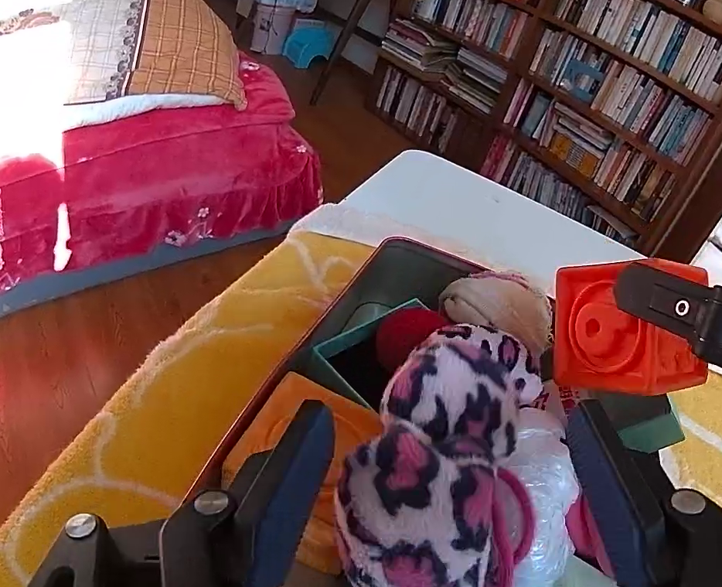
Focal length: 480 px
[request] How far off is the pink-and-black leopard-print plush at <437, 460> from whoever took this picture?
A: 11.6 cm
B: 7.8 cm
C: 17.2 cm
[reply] A
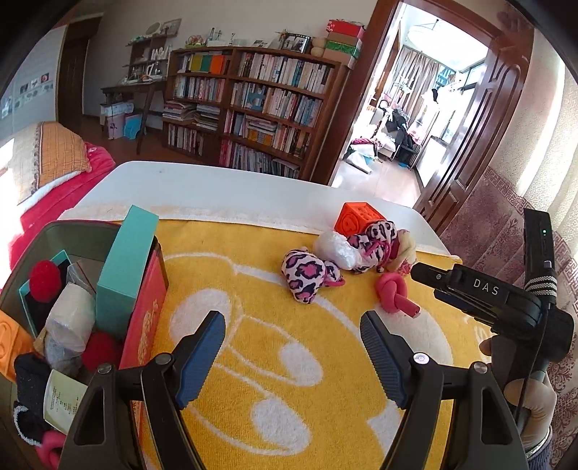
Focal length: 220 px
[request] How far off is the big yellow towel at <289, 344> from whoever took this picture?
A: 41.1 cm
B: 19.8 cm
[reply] B
